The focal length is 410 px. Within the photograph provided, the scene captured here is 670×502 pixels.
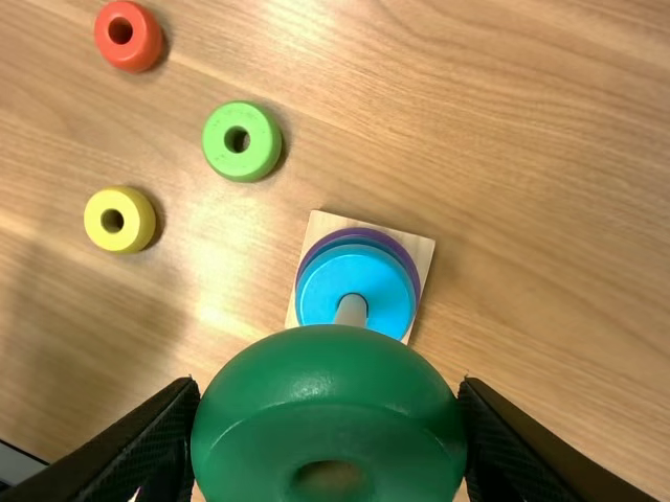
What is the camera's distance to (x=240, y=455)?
78 mm

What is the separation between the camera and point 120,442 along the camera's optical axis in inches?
2.52

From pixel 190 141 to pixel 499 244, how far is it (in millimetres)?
227

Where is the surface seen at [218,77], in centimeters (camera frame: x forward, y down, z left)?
(28.0, -12.1, 7.6)

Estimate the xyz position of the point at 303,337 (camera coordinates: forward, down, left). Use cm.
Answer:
(8.3, 1.7, 0.5)

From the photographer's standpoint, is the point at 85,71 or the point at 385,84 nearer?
the point at 385,84

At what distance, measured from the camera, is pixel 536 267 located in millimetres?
273

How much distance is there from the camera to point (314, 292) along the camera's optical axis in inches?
8.36

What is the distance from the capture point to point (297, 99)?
0.905 ft

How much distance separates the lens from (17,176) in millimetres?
306

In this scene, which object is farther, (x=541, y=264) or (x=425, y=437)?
(x=541, y=264)

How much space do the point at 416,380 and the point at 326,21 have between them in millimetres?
260

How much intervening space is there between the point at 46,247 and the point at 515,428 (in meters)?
0.35

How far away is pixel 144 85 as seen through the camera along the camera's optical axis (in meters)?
0.29

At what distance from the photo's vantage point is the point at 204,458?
7.9 cm

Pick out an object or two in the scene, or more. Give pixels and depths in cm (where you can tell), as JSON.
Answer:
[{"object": "dark green ring", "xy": [330, 418]}, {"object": "peg", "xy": [352, 311], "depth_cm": 18.5}]

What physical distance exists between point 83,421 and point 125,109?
250 mm

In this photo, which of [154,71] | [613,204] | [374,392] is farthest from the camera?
[154,71]
